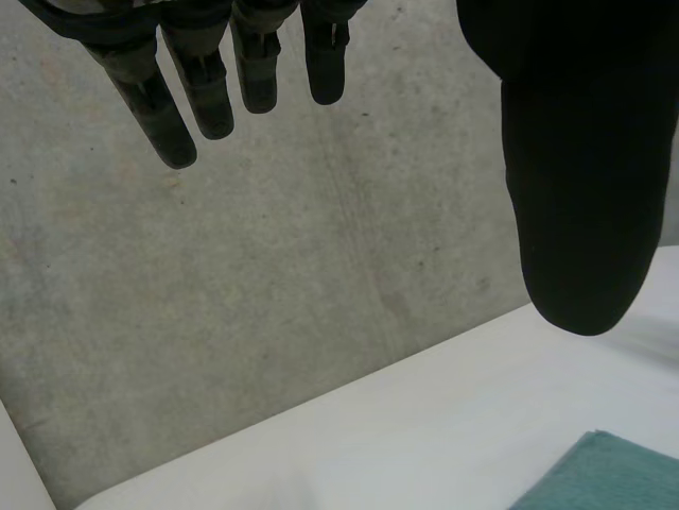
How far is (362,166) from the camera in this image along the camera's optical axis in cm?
69.6

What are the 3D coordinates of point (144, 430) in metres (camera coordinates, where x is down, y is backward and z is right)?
(0.268, -0.644, -0.305)

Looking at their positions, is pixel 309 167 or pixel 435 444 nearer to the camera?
pixel 435 444

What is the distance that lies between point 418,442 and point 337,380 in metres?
0.210

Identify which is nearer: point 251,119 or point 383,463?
point 383,463

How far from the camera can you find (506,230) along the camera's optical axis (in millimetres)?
786

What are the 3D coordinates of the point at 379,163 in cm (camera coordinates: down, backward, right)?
(-16.1, -70.4, 6.6)

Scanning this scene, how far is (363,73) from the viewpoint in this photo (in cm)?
68.2

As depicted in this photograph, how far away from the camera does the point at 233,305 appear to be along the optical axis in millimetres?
662

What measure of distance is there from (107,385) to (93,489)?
163 millimetres

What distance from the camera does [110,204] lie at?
0.600 metres

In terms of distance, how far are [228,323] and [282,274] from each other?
0.378 feet

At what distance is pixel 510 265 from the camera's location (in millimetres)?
797

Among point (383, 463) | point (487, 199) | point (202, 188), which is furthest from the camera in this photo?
point (487, 199)

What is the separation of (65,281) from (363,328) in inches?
18.26

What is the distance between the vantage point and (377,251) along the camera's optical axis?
0.719 meters

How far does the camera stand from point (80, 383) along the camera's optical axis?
24.10 inches
